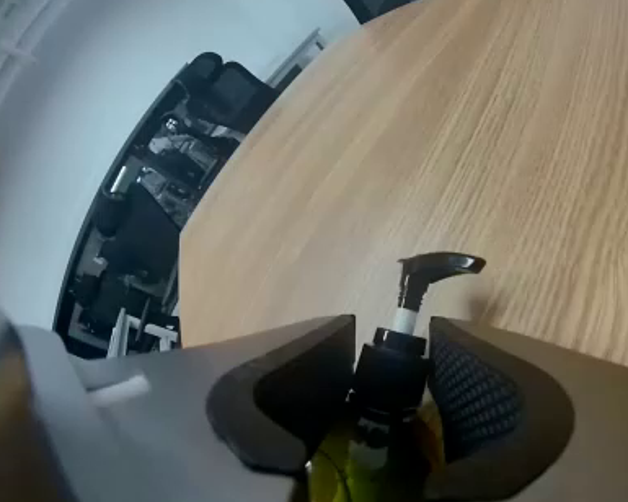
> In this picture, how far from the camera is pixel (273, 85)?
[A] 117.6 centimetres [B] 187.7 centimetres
A
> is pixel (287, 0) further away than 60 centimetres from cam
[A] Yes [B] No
A
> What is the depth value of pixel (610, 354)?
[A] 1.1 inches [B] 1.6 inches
B
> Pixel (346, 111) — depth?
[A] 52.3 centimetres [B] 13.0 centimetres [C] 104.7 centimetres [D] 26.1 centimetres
D
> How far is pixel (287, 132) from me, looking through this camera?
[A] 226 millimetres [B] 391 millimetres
B
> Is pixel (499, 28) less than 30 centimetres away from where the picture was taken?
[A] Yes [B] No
A
